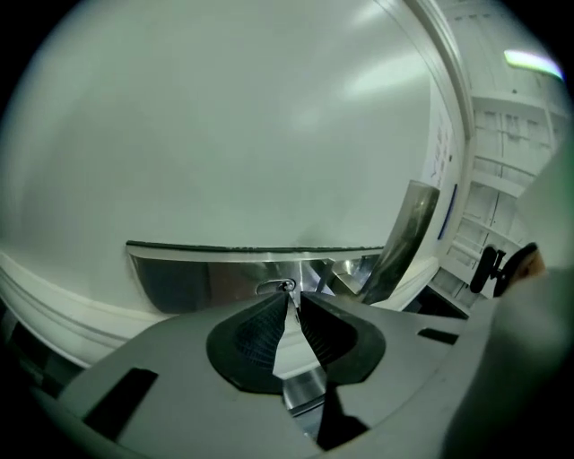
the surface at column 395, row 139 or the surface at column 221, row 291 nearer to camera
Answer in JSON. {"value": "surface at column 221, row 291"}
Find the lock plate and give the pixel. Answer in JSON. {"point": [197, 278]}
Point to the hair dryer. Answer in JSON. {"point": null}
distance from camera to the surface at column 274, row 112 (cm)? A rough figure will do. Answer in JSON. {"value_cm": 7}
